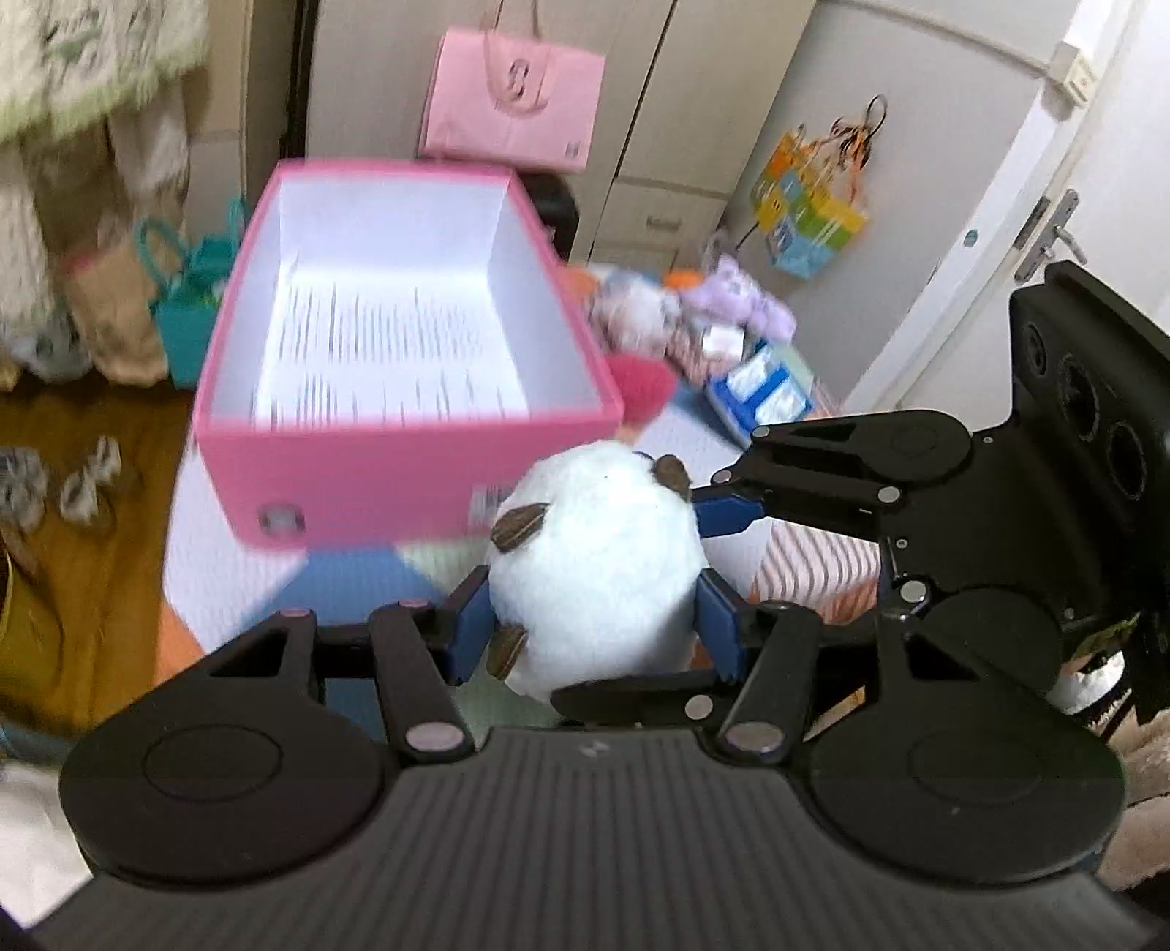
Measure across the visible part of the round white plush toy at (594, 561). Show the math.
Real span: about 6.7 cm
Endpoints: (569, 449), (620, 677)
Span in pixels = sqrt((620 - 569)^2 + (677 - 449)^2) = 234 px
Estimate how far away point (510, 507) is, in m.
0.157
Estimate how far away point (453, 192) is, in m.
0.416
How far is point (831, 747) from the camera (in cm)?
5.4
